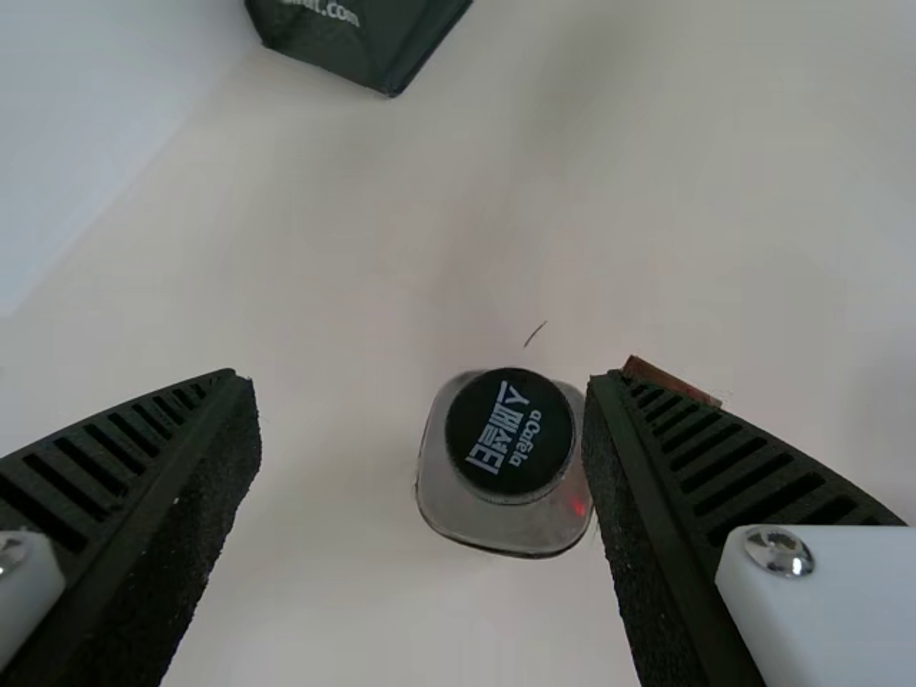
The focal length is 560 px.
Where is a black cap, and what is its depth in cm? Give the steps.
Position in the image: (510, 422)
Opposite edges: (510, 368), (510, 501)
Size in the image = 501 - 368 = 133 px
Physical size ≈ 3.9 cm
Distance = focal length × physical size / size in the image = 560 × 3.9 / 133 = 16.4 cm
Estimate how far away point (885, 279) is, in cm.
34.6
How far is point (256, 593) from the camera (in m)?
0.31
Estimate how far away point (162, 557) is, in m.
0.08
